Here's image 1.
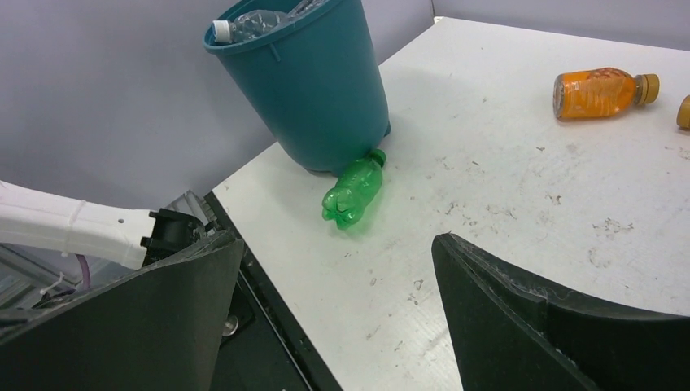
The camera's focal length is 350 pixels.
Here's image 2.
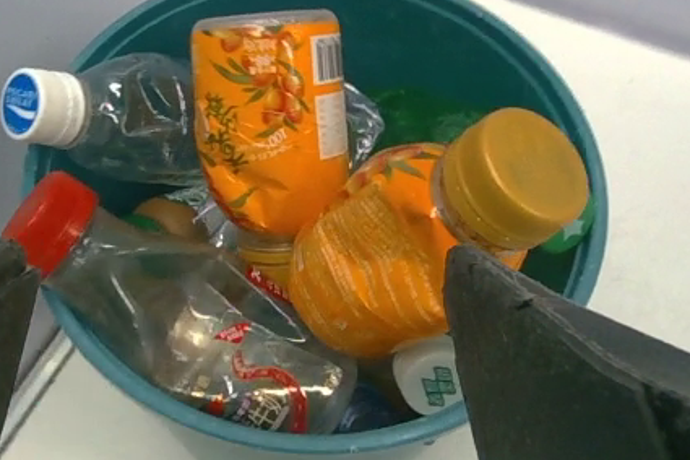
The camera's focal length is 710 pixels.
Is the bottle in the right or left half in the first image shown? right
